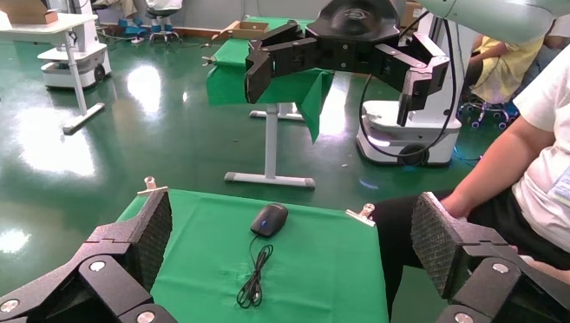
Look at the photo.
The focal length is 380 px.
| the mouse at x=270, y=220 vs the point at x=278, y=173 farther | The point at x=278, y=173 |
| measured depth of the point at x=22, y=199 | 205cm |
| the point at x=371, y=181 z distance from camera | 240cm |
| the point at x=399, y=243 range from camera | 86cm |
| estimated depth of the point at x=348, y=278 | 72cm |
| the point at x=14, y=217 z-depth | 192cm |
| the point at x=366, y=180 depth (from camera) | 242cm |
